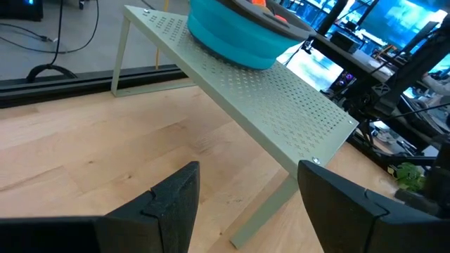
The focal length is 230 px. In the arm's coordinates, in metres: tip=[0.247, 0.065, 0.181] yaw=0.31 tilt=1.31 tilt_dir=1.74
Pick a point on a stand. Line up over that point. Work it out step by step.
Stand: pixel (281, 91)
Where the gripper would land: below the picture
Error right in the picture ~ 0.087 m
Error up in the picture ~ 0.203 m
Picture right, in the arm's axes = (cos(yaw), sin(yaw)) = (cos(0.31), sin(0.31)) = (0.952, 0.305)
Picture up, in the arm's axes = (-sin(yaw), cos(yaw)) = (-0.305, 0.952)
Move = error right * picture right + error up * picture up = 0.087 * (0.952, 0.305) + 0.203 * (-0.305, 0.952) = (0.021, 0.220) m
Goal = tip + move = (0.247, 0.065) + (0.021, 0.220) = (0.268, 0.285) m
Length of the move = sqrt(0.021**2 + 0.220**2) = 0.221 m
Lined up before the move (within 0.02 m)? 0.221 >= 0.02, so no
